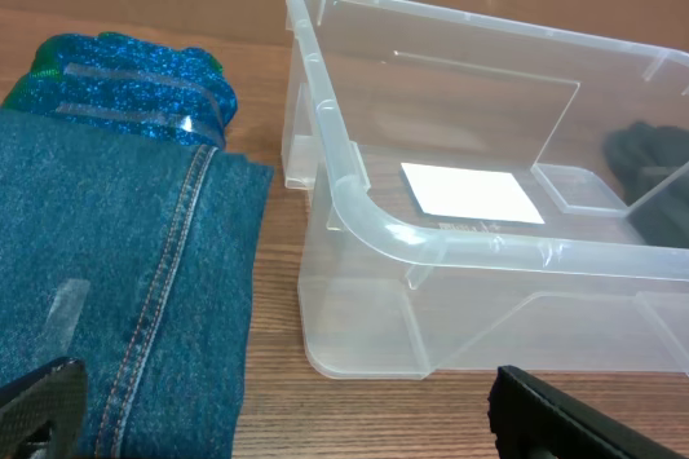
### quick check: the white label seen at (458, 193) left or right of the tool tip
Right

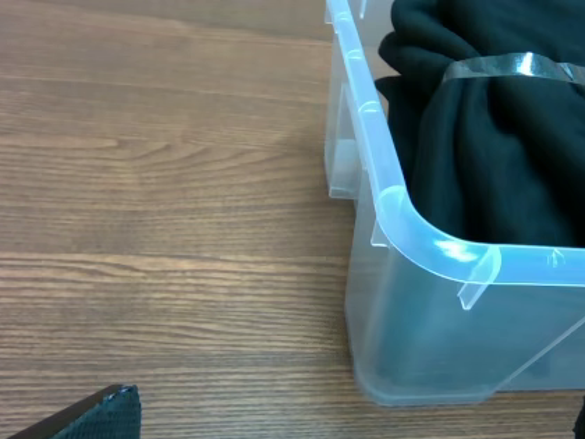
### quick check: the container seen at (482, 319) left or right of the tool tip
Right

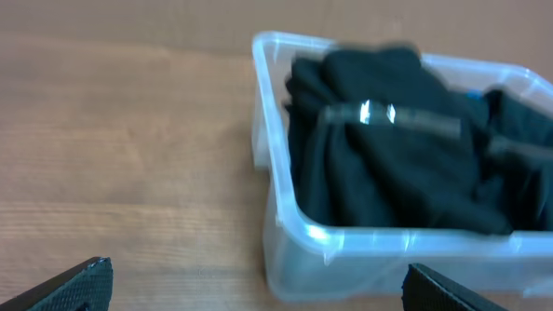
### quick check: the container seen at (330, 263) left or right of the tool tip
Right

